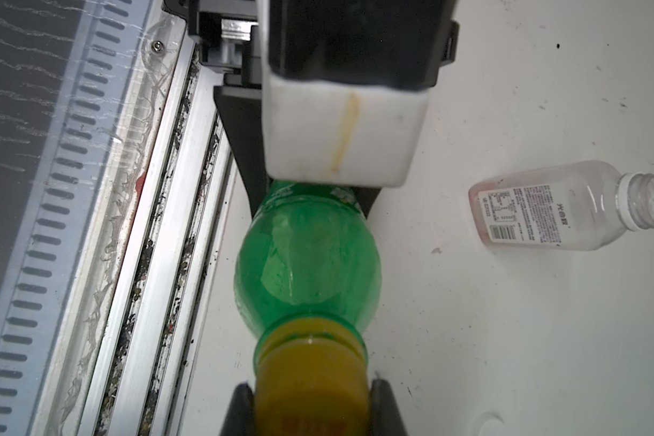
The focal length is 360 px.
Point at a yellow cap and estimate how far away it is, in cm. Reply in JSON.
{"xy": [312, 359], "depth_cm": 8.6}
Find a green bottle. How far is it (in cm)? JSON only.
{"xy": [298, 397], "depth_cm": 8.2}
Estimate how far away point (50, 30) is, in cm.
27.1
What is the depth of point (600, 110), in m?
0.475
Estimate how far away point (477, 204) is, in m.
0.381
